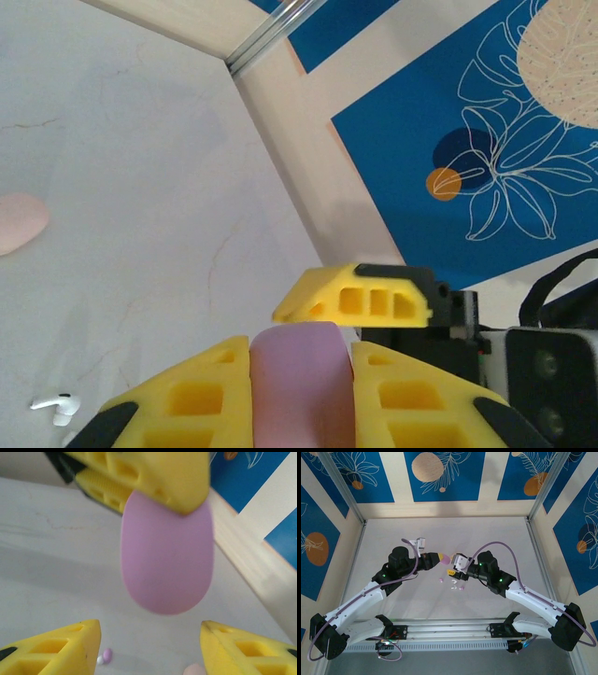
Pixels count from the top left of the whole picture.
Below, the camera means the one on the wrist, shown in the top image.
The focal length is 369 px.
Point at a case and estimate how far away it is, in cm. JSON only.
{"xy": [301, 383], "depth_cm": 7.7}
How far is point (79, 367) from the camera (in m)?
0.31
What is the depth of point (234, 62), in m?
0.83
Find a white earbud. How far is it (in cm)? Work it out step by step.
Location: (60, 405)
Edge pixels: (45, 396), (73, 416)
Size in the image = sqrt((73 - 45)^2 + (416 - 396)^2) = 34 px
Real size: about 2.5 cm
Depth = focal length * real size / size in the image = 369 * 2.5 / 34 = 27.1 cm
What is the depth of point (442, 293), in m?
0.17
